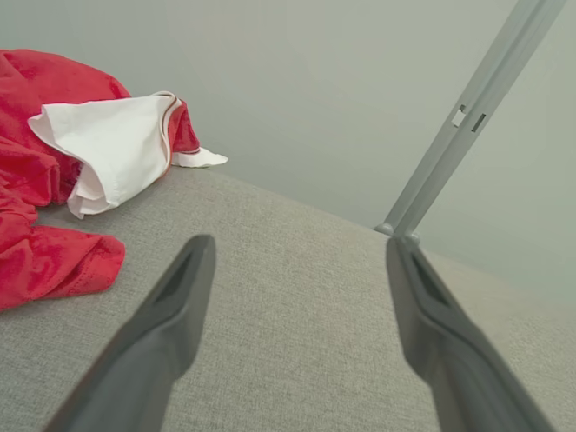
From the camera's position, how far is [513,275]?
3.016 feet

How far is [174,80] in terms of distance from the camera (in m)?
0.72

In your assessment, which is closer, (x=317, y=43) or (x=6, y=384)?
(x=6, y=384)

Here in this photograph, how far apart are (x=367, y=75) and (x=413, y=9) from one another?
0.12 m

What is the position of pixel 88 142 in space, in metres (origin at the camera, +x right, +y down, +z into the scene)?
(-0.141, -0.053, 0.302)

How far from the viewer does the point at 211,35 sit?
0.68m

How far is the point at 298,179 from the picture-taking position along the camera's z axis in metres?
0.81

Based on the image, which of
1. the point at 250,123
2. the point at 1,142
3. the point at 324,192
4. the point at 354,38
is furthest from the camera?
the point at 324,192

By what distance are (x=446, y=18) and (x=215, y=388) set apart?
0.66 m

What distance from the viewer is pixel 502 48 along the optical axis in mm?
689

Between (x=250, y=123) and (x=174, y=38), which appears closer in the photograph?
(x=174, y=38)

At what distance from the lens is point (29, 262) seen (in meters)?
0.22

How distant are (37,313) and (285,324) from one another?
154 mm

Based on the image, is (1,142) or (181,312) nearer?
(181,312)

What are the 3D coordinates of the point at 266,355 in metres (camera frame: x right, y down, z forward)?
(-0.013, 0.089, 0.269)

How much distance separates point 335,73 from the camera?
2.329 feet

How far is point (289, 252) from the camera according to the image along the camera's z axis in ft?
1.24

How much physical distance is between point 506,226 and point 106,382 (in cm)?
92.5

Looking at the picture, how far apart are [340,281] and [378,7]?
48.5 centimetres

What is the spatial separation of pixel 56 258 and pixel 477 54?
691 millimetres

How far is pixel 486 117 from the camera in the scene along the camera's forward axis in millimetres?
750

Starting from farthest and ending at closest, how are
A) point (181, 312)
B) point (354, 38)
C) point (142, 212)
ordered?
point (354, 38)
point (142, 212)
point (181, 312)

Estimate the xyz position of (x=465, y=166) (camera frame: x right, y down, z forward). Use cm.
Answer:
(33.3, -9.3, 79.9)
